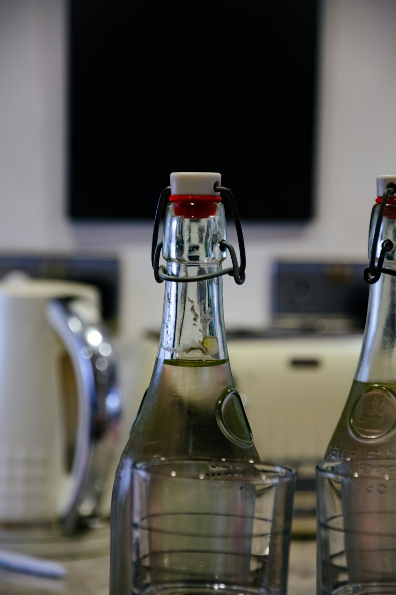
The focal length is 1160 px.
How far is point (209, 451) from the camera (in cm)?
61.3
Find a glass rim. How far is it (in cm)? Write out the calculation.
Pixel: (216, 475)
Opposite edges: (132, 466), (296, 473)
Span in pixels = √((296 − 132)² + (473 − 466)²) = 164 px
Real span ≈ 8.0 cm
Depth = focal length × real span / span in pixels = 1160 × 8.0 / 164 = 56.6 cm
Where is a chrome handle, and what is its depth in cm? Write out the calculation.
Pixel: (90, 409)
Opposite edges: (75, 298), (93, 516)
Span in pixels = √((93 − 75)² + (516 − 298)²) = 219 px
Real span ≈ 19.8 cm
Depth = focal length × real span / span in pixels = 1160 × 19.8 / 219 = 104.9 cm
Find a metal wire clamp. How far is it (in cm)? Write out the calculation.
Pixel: (223, 245)
Opposite edges: (151, 244), (244, 247)
Span in pixels = √((244 − 151)² + (247 − 244)²) = 93 px
Real span ≈ 4.9 cm
Depth = focal length × real span / span in pixels = 1160 × 4.9 / 93 = 61.1 cm
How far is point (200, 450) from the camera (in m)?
0.612
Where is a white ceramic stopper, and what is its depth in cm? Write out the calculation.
Pixel: (195, 183)
Opposite edges: (170, 183), (221, 183)
Span in pixels = 221 − 170 = 51 px
Real span ≈ 2.6 cm
Depth = focal length × real span / span in pixels = 1160 × 2.6 / 51 = 59.1 cm
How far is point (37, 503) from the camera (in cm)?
109.2
